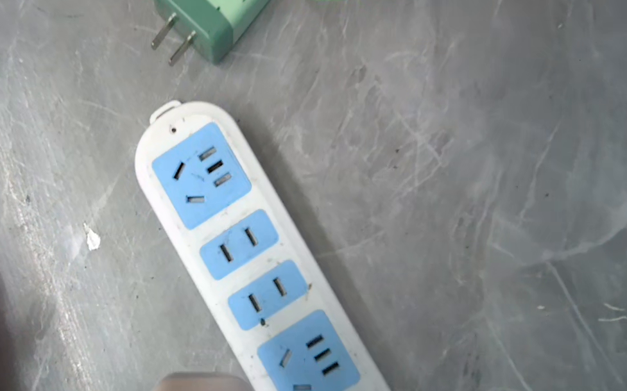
Q: Depth to the spot at (x=103, y=324), please.
(a) 4.9 inches
(b) 7.9 inches
A: (b) 7.9 inches
Q: distance camera the spot at (x=38, y=247)
(a) 5.4 inches
(b) 7.7 inches
A: (b) 7.7 inches
Q: Taking the spot at (x=163, y=266) as the reference, how far behind it is the spot at (x=401, y=7) in depth?
(a) 2.0 inches
(b) 1.2 inches
(c) 3.1 inches
(d) 4.8 inches
A: (b) 1.2 inches
Q: Is the spot at (x=24, y=364) more than 20 inches from where the picture was taken?
(a) Yes
(b) No
A: (b) No
Q: Could you estimate how much farther the spot at (x=449, y=115) is from the camera than the spot at (x=244, y=211)?
(a) 2.0 inches
(b) 14.8 inches
(c) 7.6 inches
(d) 3.9 inches
A: (a) 2.0 inches
Q: In the actual world, the spot at (x=163, y=266) is how far from the spot at (x=449, y=115)?
(a) 8.8 inches
(b) 3.2 inches
(c) 6.3 inches
(d) 4.5 inches
A: (c) 6.3 inches
Q: How long would a straight line from the spot at (x=24, y=364) to the spot at (x=244, y=211) be?
(a) 5.5 inches
(b) 2.7 inches
(c) 1.4 inches
(d) 10.8 inches
A: (a) 5.5 inches
